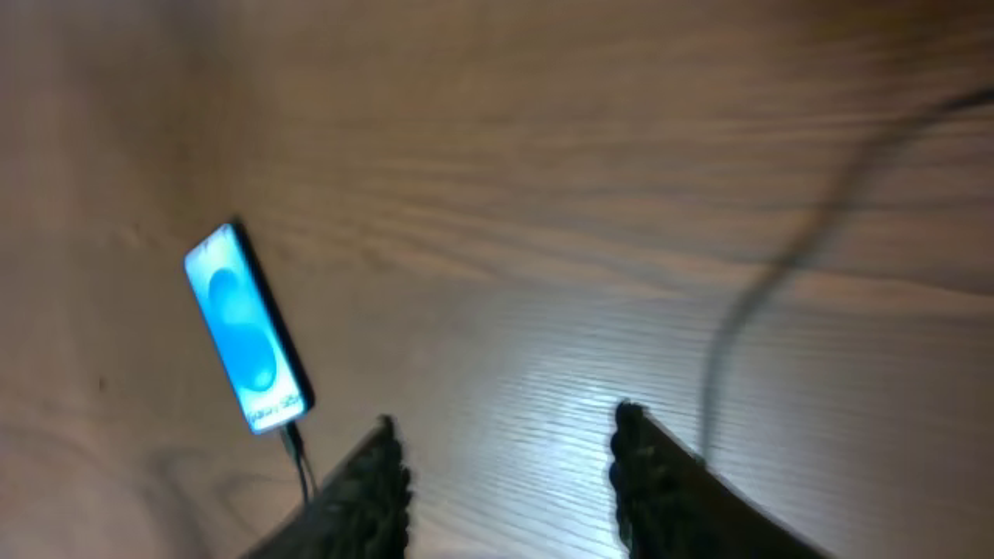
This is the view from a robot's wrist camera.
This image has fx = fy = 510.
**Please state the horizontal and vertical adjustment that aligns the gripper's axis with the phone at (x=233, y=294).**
left: 20.3 cm; down: 10.3 cm

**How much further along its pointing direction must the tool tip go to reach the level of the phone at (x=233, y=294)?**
27.6 cm

